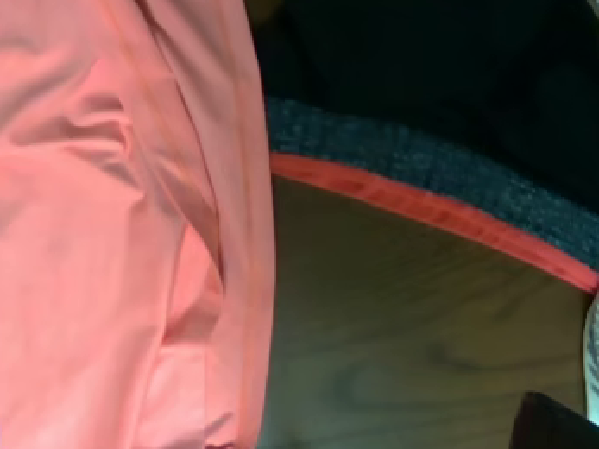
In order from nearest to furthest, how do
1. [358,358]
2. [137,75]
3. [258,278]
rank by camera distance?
[137,75] < [258,278] < [358,358]

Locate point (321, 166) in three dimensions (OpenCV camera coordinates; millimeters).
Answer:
(14, -38, 367)

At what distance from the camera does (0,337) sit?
1.140 feet

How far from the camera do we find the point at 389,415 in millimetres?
415

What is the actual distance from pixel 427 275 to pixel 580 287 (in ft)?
0.374

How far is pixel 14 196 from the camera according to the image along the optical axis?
0.333m

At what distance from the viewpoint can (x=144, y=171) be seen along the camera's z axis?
33.5 cm

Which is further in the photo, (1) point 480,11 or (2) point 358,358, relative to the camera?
(2) point 358,358

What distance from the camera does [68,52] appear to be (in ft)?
1.040

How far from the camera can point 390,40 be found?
34.0 cm

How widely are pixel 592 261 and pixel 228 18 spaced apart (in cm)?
29.8

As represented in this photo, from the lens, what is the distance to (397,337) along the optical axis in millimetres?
406

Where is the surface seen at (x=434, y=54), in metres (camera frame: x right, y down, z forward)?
(0.082, -0.105, 0.355)

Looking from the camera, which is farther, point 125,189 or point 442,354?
point 442,354

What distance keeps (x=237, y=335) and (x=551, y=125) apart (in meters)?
0.247

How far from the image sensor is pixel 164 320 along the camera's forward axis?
0.352 m

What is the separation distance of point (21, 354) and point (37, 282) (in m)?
0.051
